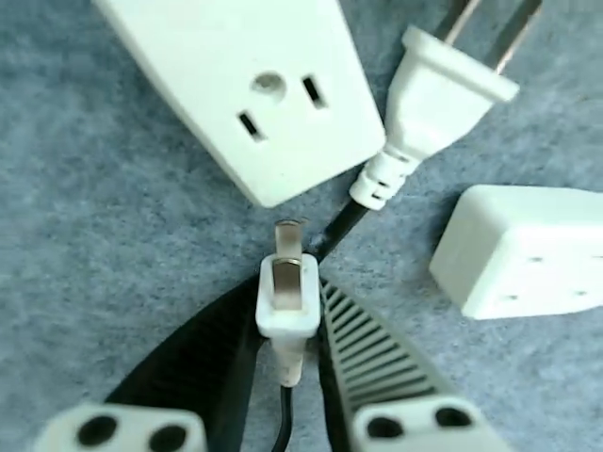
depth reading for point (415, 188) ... 11.9 centimetres.
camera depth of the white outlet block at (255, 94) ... 7.5 centimetres.
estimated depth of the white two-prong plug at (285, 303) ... 10.8 centimetres.
